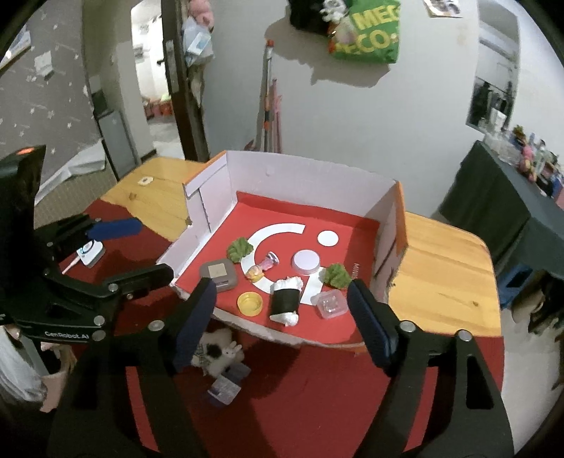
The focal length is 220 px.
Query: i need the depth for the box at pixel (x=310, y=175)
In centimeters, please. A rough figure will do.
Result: About 30cm.
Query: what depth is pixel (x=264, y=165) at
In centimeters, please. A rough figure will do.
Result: About 32cm.
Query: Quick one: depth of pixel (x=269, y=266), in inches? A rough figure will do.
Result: About 11in.
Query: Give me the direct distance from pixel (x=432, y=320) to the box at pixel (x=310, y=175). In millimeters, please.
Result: About 267mm.
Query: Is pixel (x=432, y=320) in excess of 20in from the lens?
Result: No.
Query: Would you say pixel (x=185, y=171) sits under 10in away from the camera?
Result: No.
